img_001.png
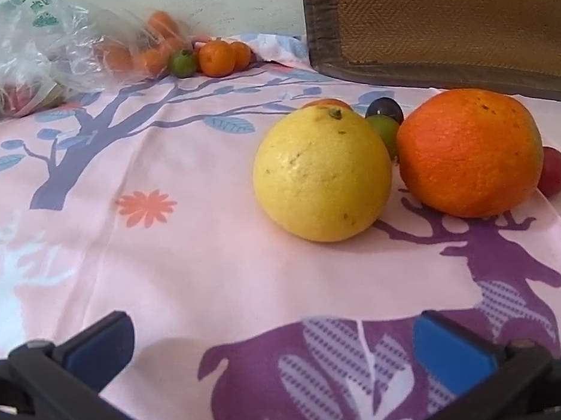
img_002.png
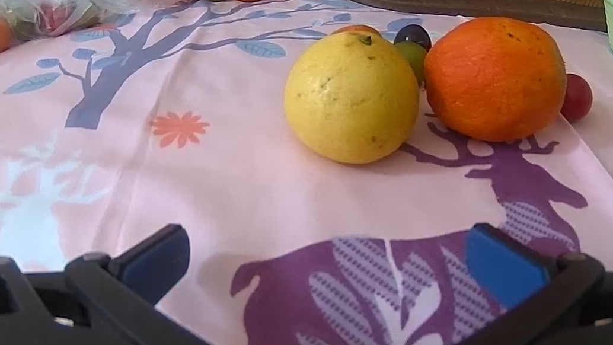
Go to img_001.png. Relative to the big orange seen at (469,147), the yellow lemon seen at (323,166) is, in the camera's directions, 66 millimeters left, 10 millimeters down and 3 millimeters back.
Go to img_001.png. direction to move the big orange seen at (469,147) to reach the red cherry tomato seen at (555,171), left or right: right
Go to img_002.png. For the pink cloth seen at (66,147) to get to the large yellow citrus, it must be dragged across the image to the right.
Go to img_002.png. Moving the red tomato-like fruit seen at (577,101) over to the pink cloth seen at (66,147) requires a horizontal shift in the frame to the left.
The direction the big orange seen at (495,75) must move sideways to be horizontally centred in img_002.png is left.
